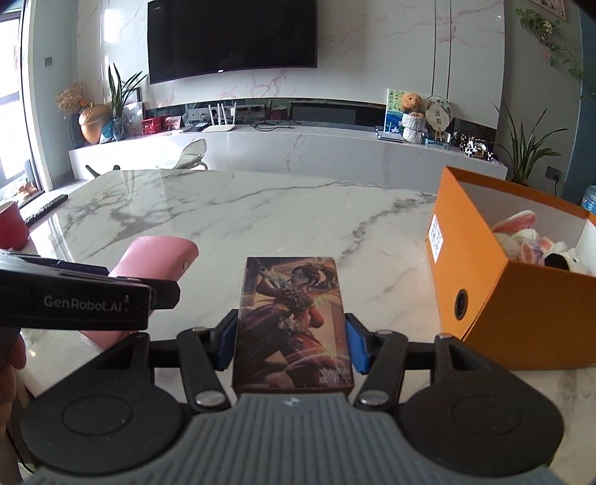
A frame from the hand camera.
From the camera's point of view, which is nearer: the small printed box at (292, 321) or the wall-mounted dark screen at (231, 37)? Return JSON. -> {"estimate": "small printed box"}
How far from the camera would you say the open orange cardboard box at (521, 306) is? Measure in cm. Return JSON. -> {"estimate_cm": 14.8}
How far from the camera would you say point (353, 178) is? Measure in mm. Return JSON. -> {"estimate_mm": 1500}
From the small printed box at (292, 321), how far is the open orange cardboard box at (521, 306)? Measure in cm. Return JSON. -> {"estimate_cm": 16.7}
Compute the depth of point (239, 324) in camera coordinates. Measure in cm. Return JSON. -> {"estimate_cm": 11.9}
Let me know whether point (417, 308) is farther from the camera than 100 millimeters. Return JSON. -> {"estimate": true}
